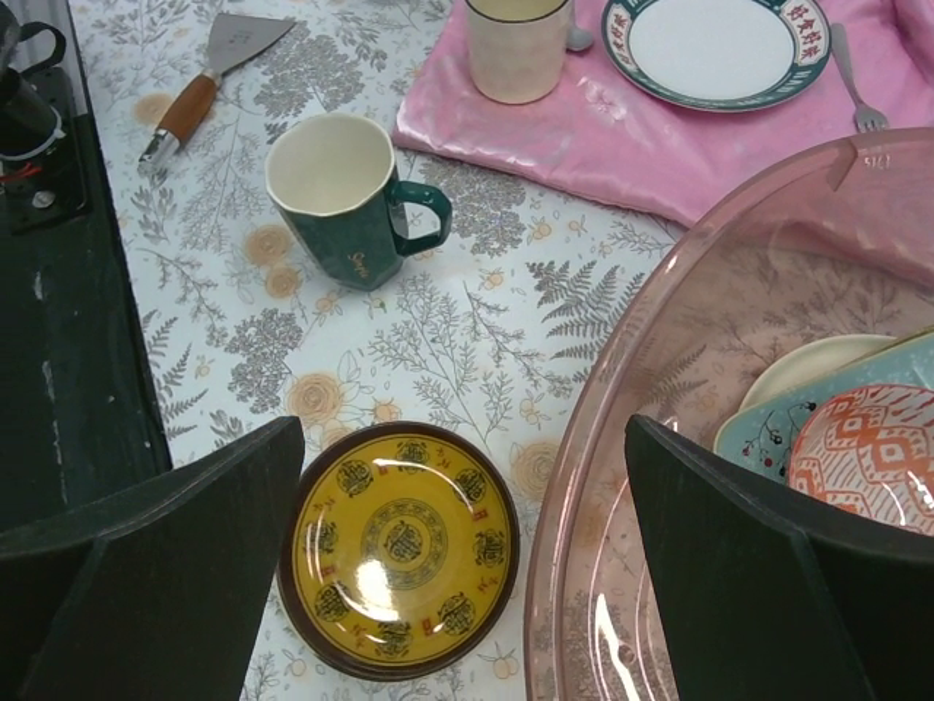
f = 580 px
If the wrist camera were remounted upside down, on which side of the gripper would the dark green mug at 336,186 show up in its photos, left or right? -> Right
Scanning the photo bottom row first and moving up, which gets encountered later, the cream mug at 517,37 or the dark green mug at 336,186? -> The cream mug
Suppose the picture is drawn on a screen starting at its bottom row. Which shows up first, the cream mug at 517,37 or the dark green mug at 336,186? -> The dark green mug
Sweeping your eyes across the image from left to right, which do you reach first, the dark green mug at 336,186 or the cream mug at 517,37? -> The dark green mug
